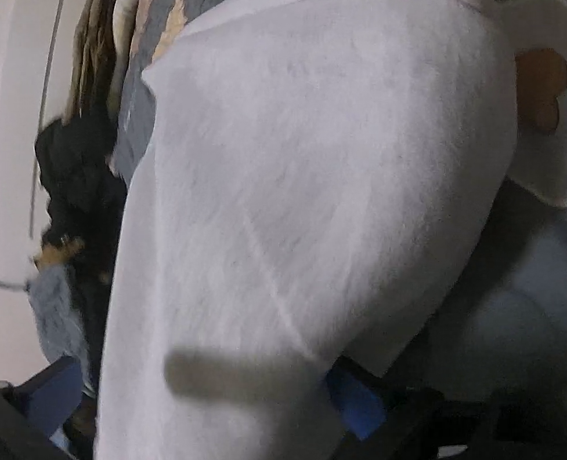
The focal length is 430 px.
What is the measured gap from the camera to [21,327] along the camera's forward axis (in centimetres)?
202.0

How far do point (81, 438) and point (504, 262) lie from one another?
4.171ft

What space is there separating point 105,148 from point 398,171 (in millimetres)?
1368

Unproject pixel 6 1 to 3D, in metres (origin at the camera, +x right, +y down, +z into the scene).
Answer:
(-1.072, -0.978, 1.309)

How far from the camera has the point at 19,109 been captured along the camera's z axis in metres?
1.498

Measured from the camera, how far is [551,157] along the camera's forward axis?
10.2cm

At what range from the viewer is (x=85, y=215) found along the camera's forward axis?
889mm

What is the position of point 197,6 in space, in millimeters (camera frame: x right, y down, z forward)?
(-106, -311, 527)

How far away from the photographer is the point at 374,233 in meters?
0.101

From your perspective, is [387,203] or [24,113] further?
[24,113]

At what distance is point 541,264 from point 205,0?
0.513 meters

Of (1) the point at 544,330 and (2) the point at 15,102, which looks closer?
(1) the point at 544,330

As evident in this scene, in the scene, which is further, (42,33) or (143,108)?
(42,33)

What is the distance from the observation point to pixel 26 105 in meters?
1.503

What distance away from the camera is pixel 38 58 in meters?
1.438

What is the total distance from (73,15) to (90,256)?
1.169 m

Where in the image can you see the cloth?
(299, 197)

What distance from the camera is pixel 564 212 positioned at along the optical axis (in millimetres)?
97
